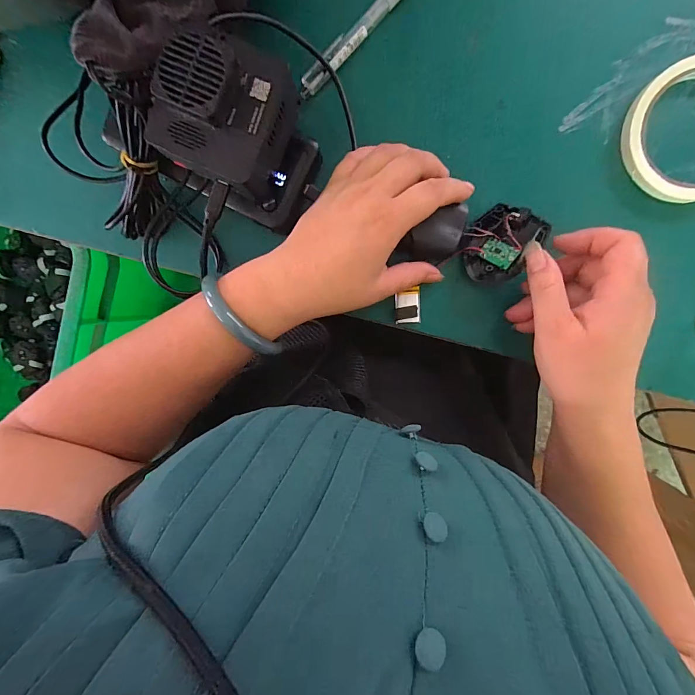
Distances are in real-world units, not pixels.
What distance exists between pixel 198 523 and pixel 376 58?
0.33m

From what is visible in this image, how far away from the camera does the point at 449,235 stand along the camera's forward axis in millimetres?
267

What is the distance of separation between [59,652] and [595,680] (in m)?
0.19

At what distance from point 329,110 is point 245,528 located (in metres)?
0.30

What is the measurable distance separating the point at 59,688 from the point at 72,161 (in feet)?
0.99

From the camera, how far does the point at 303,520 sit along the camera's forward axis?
0.15 metres

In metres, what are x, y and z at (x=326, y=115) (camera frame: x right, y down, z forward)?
(-0.017, -0.184, 0.283)

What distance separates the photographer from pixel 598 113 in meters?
0.27

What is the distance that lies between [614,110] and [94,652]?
1.380 ft

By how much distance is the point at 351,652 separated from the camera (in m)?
0.13

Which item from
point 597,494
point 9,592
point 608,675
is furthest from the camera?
point 597,494

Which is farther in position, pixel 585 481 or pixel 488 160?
pixel 488 160

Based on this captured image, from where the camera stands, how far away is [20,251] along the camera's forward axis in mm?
668

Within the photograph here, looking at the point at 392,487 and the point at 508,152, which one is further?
the point at 508,152

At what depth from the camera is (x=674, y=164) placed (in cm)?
26.8

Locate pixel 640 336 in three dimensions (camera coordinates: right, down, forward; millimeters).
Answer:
(179, -7, 217)

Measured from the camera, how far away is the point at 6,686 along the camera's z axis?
10.6 cm

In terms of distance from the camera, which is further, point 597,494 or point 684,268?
point 684,268

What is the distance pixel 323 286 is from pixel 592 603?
0.683 feet

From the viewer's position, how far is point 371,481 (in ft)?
0.56

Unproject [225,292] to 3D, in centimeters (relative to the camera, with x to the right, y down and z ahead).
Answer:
(-8.0, -3.6, 23.2)

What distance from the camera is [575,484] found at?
9.71 inches

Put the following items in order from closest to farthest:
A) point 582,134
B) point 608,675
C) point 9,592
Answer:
point 9,592 < point 608,675 < point 582,134
